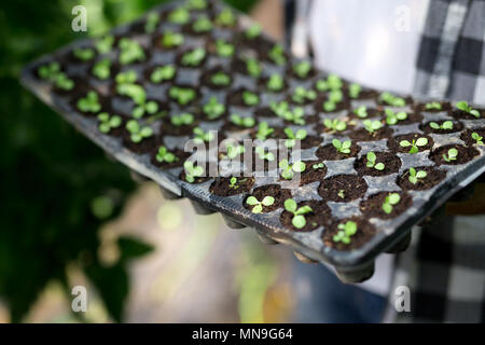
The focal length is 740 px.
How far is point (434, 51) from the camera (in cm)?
72.2
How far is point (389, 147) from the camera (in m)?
0.622
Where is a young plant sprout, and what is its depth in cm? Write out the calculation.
Pixel: (298, 212)
Edge pixels: (288, 198), (304, 226)
Apparent size = √((304 - 288)² + (226 - 198)²) = 32 px
Real size ≈ 2.5 cm
Depth = focal length × real size / apparent size = 740 × 2.5 / 32 = 57.8 cm
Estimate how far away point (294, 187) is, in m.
0.605
